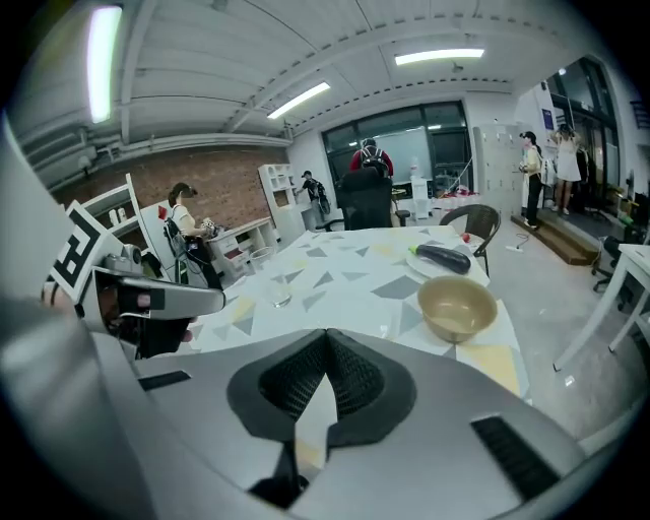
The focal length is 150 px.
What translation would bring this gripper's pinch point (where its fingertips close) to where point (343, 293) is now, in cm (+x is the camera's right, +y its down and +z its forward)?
(4.4, 3.4, 22.8)

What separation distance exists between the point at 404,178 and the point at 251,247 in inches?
149.19

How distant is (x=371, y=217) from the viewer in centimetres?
131.2

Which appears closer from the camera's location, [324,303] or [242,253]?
[324,303]

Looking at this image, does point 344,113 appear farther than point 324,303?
Yes

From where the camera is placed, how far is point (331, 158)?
150.65 inches

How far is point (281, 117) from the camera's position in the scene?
8.765ft

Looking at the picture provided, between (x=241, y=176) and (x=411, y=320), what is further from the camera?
(x=241, y=176)

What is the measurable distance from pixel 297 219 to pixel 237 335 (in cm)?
354.6

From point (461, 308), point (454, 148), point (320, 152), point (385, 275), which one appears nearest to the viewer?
point (461, 308)

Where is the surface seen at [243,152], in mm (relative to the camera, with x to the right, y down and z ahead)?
(-1925, -2330, 2909)

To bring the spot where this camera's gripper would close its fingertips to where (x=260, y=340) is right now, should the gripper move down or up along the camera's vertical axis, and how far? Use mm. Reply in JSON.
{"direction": "down", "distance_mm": 106}

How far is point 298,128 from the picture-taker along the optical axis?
3465mm

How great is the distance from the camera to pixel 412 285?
0.29m

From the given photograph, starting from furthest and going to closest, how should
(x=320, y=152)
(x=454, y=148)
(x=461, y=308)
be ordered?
(x=320, y=152), (x=454, y=148), (x=461, y=308)

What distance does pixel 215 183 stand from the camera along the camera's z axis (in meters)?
2.51

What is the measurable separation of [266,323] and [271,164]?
438.2 cm

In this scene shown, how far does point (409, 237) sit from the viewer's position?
1.696ft

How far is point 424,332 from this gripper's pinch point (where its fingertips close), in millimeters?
190

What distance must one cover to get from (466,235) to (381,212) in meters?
0.76

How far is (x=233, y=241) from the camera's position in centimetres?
238.7

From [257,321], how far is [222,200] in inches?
130.37

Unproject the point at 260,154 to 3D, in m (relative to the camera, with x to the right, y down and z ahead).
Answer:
(-1.671, -2.496, 3.304)

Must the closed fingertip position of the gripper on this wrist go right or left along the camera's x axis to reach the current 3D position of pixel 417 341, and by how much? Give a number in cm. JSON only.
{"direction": "right", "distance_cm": 13.9}

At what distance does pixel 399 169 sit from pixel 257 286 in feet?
12.86

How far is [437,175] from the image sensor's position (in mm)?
2792

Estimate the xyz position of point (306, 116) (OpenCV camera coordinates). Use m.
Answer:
(-0.509, -3.383, 3.012)
